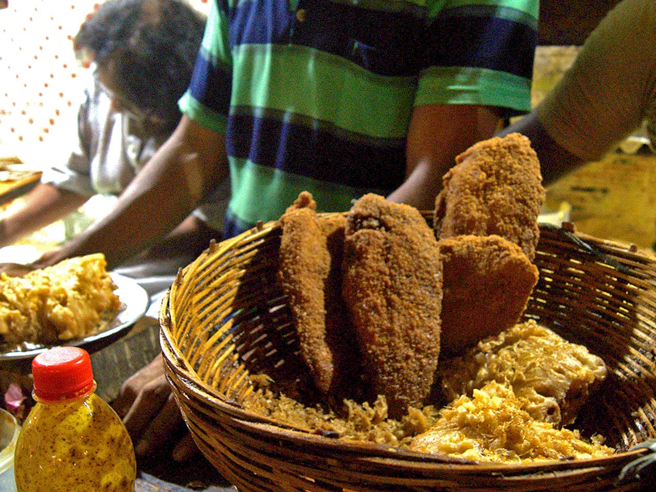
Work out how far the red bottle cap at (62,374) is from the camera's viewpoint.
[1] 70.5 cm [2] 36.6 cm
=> [2] 36.6 cm
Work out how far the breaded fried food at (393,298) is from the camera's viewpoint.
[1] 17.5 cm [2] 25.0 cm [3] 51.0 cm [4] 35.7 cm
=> [3] 51.0 cm
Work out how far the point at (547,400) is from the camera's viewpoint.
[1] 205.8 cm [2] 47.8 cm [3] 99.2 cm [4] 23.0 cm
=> [2] 47.8 cm
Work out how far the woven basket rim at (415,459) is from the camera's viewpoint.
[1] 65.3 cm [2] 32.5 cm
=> [2] 32.5 cm
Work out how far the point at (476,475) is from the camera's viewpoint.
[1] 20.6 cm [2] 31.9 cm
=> [2] 31.9 cm
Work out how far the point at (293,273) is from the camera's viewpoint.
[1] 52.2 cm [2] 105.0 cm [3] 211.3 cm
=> [1] 52.2 cm
